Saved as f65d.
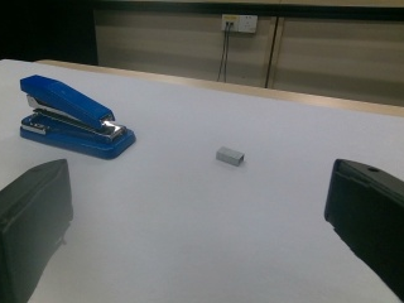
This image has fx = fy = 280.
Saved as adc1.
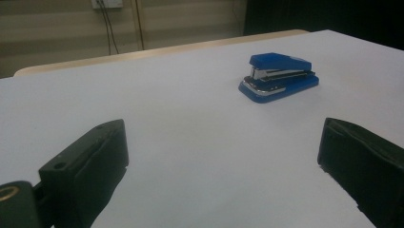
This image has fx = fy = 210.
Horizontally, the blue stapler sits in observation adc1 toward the right.
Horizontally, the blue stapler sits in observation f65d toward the left.
